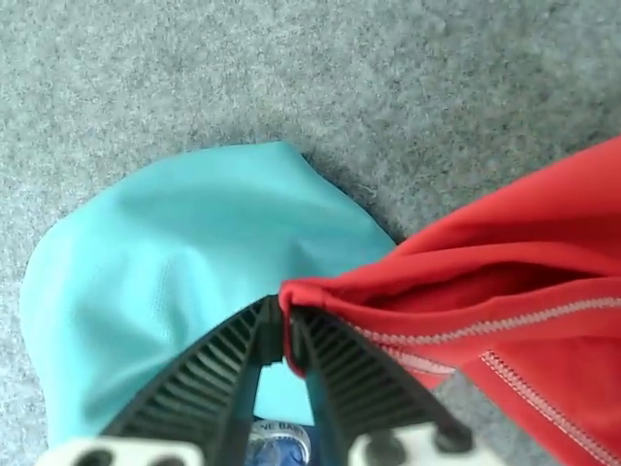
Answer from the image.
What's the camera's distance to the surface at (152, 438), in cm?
7.9 centimetres
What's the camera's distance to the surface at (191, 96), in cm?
22.7 centimetres
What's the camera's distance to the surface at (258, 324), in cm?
11.7 centimetres
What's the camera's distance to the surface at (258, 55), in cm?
21.7 centimetres
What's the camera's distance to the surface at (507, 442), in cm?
20.2 centimetres
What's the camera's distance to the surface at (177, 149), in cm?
23.1 centimetres
